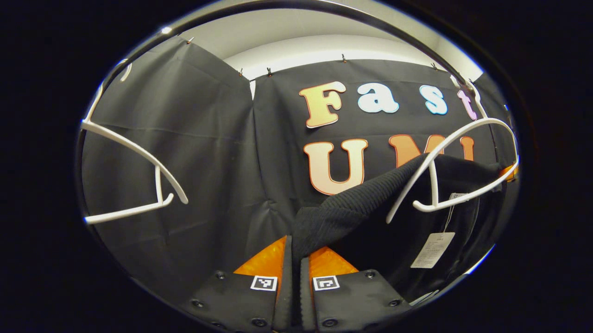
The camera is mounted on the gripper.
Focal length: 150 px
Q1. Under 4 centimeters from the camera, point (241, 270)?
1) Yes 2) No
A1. 2

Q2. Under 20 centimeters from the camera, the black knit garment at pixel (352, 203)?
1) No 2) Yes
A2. 2

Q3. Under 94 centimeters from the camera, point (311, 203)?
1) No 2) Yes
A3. 2

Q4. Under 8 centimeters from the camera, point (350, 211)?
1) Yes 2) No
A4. 2

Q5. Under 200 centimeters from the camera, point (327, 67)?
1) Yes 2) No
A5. 1

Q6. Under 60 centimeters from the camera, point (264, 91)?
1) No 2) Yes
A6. 1

